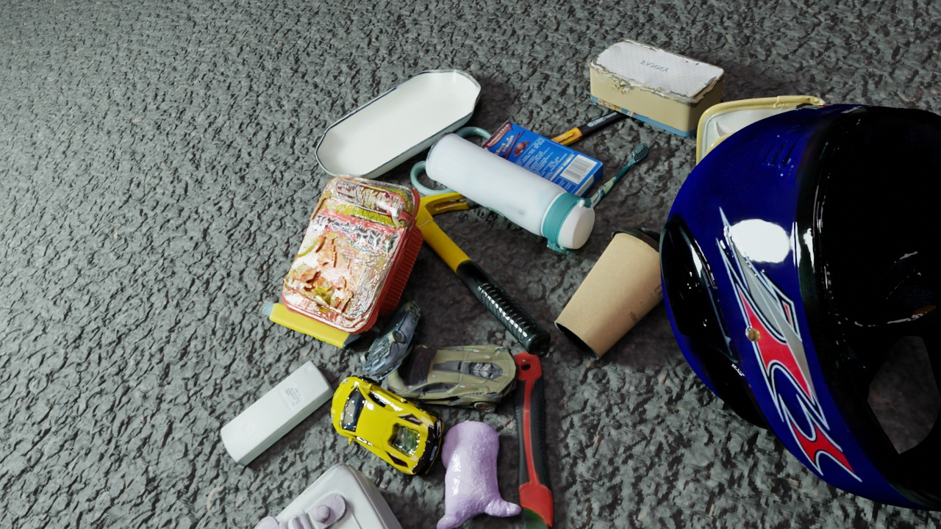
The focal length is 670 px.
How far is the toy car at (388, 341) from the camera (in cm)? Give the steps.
Edge pixels: (420, 308), (368, 377)
Actual span across the line of sight ≈ 9.9 cm
Apparent span = sqrt((420 - 368)^2 + (377 - 308)^2) = 86 px
Distance = focal length * actual span / apparent span = 670 * 9.9 / 86 = 77.1 cm
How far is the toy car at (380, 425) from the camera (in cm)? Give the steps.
Edge pixels: (332, 397), (438, 454)
Actual span across the line of sight ≈ 12.8 cm
Apparent span = sqrt((438 - 332)^2 + (454 - 397)^2) = 120 px
Distance = focal length * actual span / apparent span = 670 * 12.8 / 120 = 71.5 cm
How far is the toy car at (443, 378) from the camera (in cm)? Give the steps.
Edge pixels: (385, 378), (515, 378)
Actual span across the line of sight ≈ 14.3 cm
Apparent span = 515 - 385 = 130 px
Distance = focal length * actual span / apparent span = 670 * 14.3 / 130 = 73.7 cm
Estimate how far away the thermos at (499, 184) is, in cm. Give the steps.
Edge pixels: (432, 146), (590, 236)
Actual span across the line of sight ≈ 22.4 cm
Apparent span = sqrt((590 - 432)^2 + (236 - 146)^2) = 182 px
Distance = focal length * actual span / apparent span = 670 * 22.4 / 182 = 82.5 cm
